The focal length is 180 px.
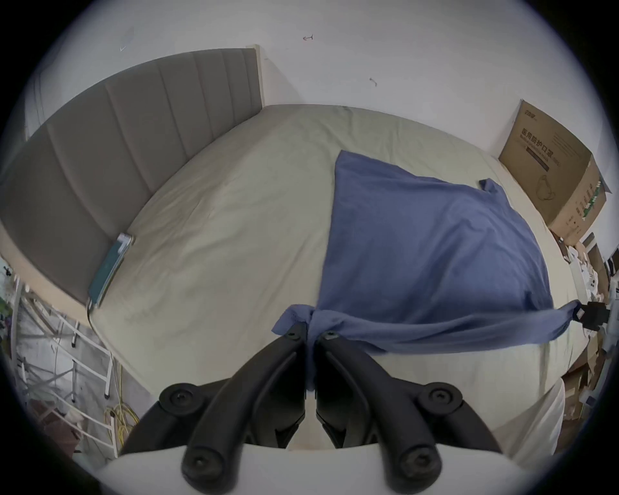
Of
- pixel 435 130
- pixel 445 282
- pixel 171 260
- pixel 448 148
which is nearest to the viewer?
pixel 445 282

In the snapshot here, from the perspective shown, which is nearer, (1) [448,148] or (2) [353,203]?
(2) [353,203]

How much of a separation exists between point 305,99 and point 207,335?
108.8cm

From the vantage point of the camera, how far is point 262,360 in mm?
68

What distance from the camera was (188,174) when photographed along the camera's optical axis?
1.283 feet

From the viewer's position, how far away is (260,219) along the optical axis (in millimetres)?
286

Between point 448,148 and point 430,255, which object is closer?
point 430,255

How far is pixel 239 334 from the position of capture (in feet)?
0.61

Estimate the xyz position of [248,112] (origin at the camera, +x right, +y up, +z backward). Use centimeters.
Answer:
(-28.3, 62.9, -66.6)

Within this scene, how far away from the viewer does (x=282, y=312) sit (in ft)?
0.66

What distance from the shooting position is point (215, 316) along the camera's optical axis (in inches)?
7.71

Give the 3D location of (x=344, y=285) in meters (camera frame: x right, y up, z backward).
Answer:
(0.043, -0.046, -0.220)

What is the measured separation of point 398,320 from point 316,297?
103 millimetres

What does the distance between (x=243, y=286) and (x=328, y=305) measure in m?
0.11

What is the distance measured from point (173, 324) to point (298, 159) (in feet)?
1.33

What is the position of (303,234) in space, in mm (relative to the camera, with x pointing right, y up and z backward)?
(-10, 21, -268)

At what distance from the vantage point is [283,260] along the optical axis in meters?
0.24

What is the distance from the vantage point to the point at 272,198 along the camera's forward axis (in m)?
0.32

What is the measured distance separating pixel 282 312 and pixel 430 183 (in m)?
0.39

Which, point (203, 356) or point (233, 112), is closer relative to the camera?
point (203, 356)

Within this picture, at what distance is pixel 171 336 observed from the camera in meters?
0.17

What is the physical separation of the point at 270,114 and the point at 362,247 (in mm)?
769

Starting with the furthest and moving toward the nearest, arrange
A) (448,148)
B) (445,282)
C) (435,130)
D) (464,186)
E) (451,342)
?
(435,130), (448,148), (464,186), (445,282), (451,342)
